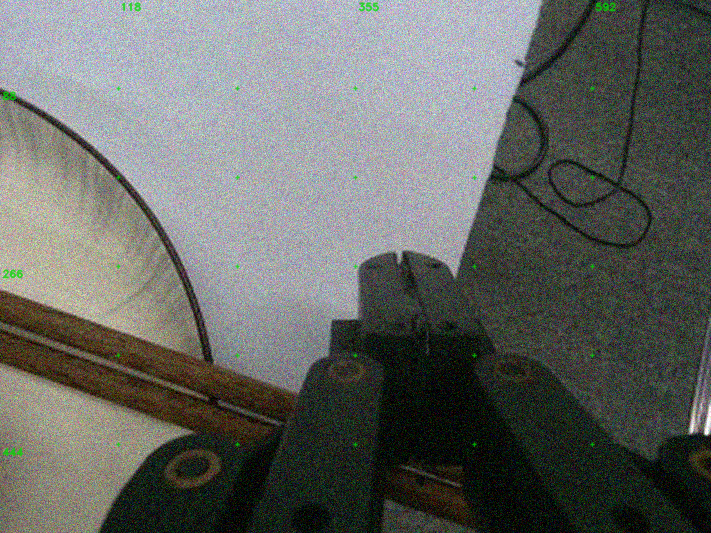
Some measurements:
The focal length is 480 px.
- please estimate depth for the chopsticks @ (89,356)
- 11.9 cm
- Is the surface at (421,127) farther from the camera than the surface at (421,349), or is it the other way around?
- The surface at (421,127)
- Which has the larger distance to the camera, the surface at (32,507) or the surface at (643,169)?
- The surface at (643,169)
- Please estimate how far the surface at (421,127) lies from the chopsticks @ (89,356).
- 12.1 cm
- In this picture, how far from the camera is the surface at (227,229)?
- 14.8 cm
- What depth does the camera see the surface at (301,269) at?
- 14.9 cm
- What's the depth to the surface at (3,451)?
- 12.1 cm
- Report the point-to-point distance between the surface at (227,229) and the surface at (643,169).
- 100.2 cm
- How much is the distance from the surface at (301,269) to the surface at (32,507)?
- 9.2 cm
